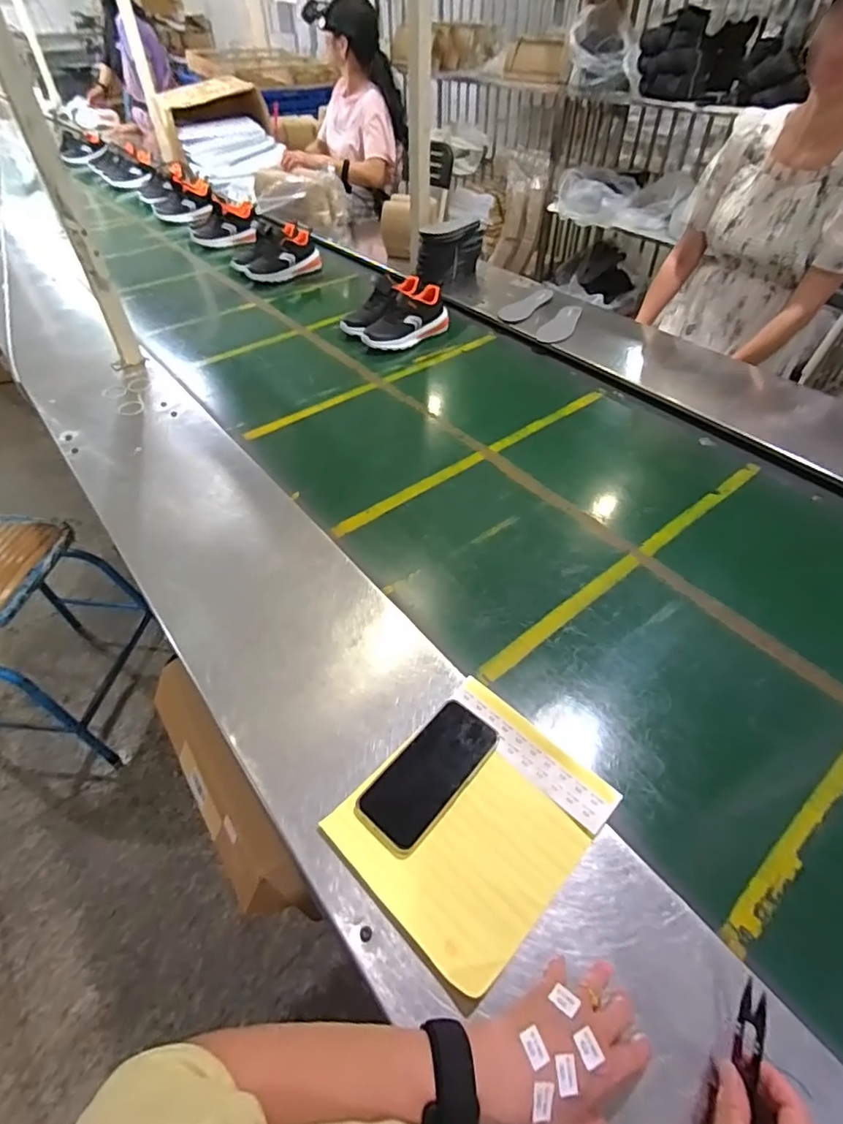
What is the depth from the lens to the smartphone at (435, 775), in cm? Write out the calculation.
Edges: (474, 714), (378, 831)
True size across the line of sight ≈ 16.6 cm
Apparent size = √((474 − 378)² + (831 − 714)²) = 151 px
Focal length ≈ 540 px
Distance = focal length × true size / apparent size = 540 × 16.6 / 151 = 59.4 cm
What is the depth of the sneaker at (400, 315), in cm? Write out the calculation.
Edges: (365, 328), (448, 328)
True size across the line of sight ≈ 20.9 cm
Apparent size = 448 − 365 = 83 px
Distance = focal length × true size / apparent size = 540 × 20.9 / 83 = 136.0 cm
